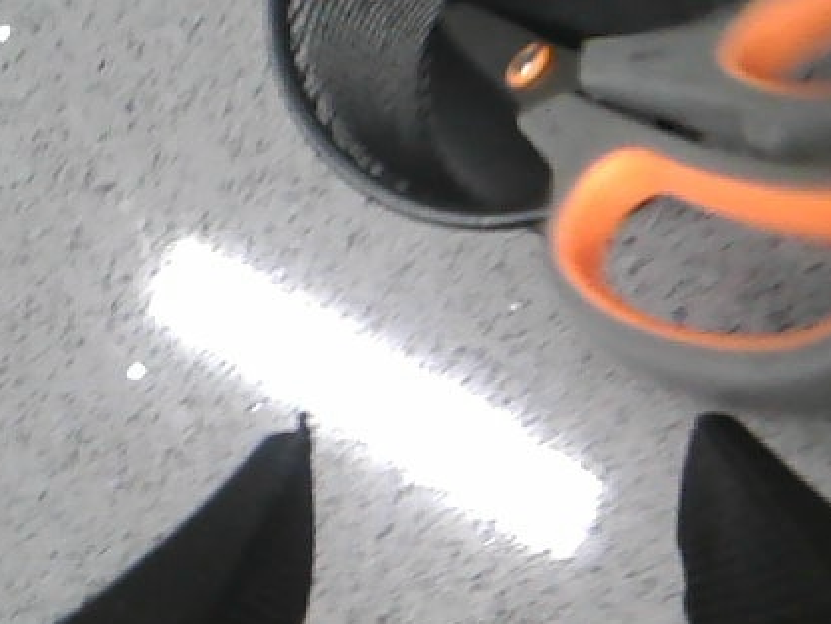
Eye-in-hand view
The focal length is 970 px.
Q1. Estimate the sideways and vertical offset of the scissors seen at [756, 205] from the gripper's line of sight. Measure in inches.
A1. 1.8 to the right, 0.6 up

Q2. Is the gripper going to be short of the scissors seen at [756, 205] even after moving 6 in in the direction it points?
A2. nope

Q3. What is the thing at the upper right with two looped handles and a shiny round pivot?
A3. It is a pair of scissors.

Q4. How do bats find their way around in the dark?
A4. Many bats use echolocation, making high-pitched calls and listening for the echoes.

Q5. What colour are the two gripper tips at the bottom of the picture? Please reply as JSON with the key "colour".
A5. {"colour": "black"}

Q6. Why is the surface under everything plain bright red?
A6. It isn't red; it's speckled grey.

